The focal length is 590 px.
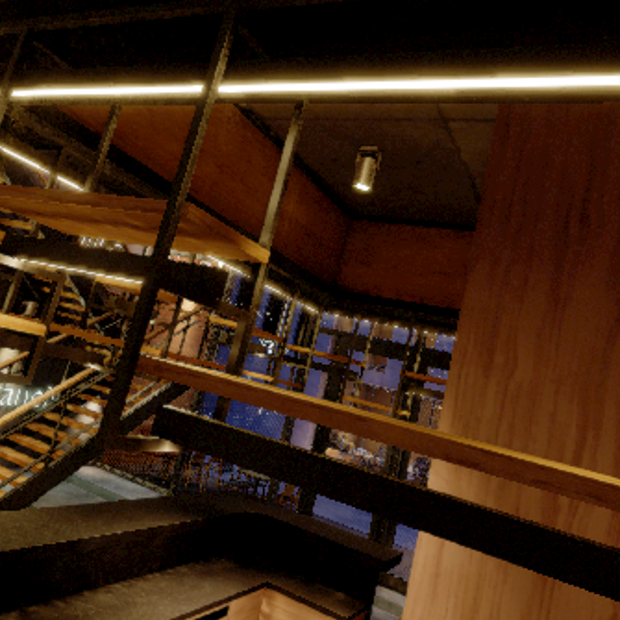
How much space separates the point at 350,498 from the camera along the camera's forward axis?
1368 mm

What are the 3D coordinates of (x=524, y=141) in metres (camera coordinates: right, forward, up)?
(1.16, 3.18, 0.93)

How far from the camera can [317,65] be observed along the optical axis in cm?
165

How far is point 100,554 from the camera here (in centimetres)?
458

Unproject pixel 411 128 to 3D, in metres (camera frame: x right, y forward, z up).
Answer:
(0.75, 4.30, 1.36)

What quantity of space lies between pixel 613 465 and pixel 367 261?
413 centimetres

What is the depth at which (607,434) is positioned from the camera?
9.12ft

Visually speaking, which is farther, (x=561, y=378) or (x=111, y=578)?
(x=111, y=578)

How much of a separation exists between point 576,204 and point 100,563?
4.10 metres

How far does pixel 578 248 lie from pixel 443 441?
221cm

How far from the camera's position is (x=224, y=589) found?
529 centimetres

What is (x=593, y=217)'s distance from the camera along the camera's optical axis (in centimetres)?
297

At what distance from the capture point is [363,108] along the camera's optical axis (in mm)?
4144

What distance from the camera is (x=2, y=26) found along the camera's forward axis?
1.97 metres

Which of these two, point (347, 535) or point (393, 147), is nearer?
point (393, 147)

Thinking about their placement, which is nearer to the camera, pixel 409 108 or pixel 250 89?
pixel 250 89

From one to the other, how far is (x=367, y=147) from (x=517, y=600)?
330 centimetres

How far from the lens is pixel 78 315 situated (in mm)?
10858

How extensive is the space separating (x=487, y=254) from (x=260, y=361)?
2773 centimetres

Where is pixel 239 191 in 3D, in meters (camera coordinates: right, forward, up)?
(-0.58, 4.73, 0.99)

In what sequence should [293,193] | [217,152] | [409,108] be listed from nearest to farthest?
[409,108] → [217,152] → [293,193]

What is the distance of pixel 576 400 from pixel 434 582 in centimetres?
108

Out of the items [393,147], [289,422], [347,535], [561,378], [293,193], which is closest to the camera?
[561,378]
